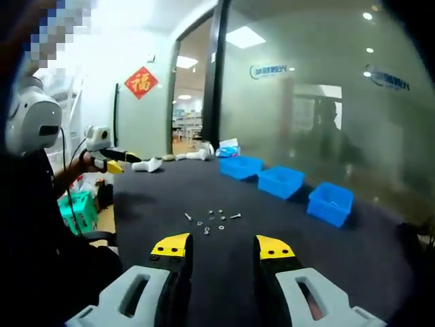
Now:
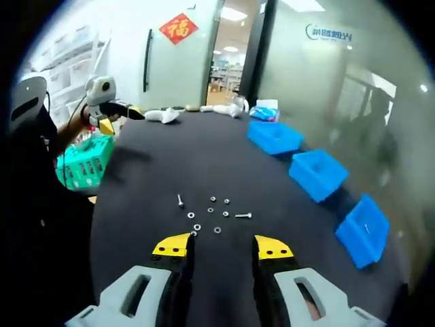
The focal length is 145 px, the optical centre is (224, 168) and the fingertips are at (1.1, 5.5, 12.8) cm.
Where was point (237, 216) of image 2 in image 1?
[231, 217]
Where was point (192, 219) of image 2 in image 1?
[201, 225]
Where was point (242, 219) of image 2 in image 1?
[235, 218]
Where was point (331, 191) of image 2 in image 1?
[295, 189]
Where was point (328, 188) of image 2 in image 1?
[292, 187]
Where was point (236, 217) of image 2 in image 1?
[230, 218]
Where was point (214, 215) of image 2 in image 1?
[215, 220]
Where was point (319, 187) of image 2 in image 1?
[284, 188]
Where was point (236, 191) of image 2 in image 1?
[224, 205]
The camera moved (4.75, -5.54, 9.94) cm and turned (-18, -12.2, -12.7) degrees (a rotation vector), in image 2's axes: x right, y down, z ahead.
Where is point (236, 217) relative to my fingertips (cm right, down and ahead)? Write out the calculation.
Match in image 1: (230, 218)
Lens distortion: small
Corrected for the turn = (230, 218) rotated by (18, 12.2, 12.7) degrees = (254, 175)
Shift in y = 175 - 217 = -42 px
Pixels from centre = 175 - 168 = 7 px
Depth = (focal length * move down - pixels from centre * move ahead) / shift = (145 * (-5.54) - 7 * 9.94) / (-42) = (-803.3 - 69.58) / (-42) = -872.88 / (-42) = 20.8 cm
Right of the camera ~ 1.8 cm
Down from the camera ~ 7.3 cm
From the fingertips = (right, down, depth) - fingertips = (1.8, 7.3, 20.8) - (1.1, 5.5, 12.8) = (0.7, 1.8, 8.0) cm
Would the fingertips close on that exact spot? no
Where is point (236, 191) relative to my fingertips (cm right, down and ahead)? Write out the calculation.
Match in image 1: (224, 205)
Lens distortion: small
Corrected for the turn = (224, 205) rotated by (18, 12.2, 12.7) degrees = (252, 162)
Shift in y = 162 - 191 = -29 px
Pixels from centre = 162 - 168 = -6 px
Depth = (focal length * move down - pixels from centre * move ahead) / shift = (145 * (-5.54) - (-6) * 9.94) / (-29) = (-803.3 - (-59.64)) / (-29) = -743.66 / (-29) = 25.6 cm
Right of the camera = (x - centre x) * depth / focal length = (236 - 224) * 25.6 / 145 = 2.1 cm
Down from the camera = (y - centre y) * depth / focal length = (191 - 168) * 25.6 / 145 = 4.1 cm
From the fingertips = (right, down, depth) - fingertips = (2.1, 4.1, 25.6) - (1.1, 5.5, 12.8) = (1.0, -1.4, 12.8) cm
Would the fingertips close on that exact spot? no
